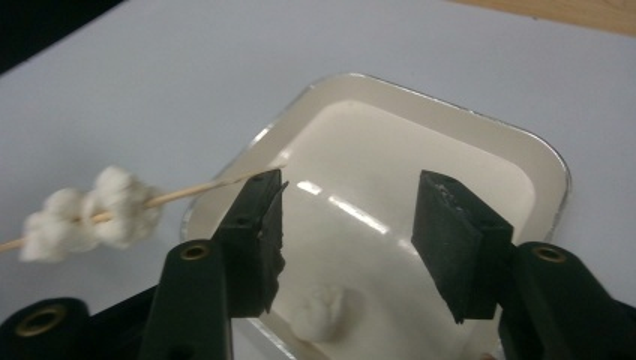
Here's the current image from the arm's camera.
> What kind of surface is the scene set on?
A plain, light grey surface
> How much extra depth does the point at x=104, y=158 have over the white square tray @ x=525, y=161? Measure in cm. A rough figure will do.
The point at x=104, y=158 sits 7cm further back.
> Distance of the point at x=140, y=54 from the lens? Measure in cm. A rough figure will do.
Its depth is about 31cm.
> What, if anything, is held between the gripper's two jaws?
Nothing is held between the jaws, which are open.
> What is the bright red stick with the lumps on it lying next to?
The stick isn't bright red but a pale wooden colour, and it is next to the tray.
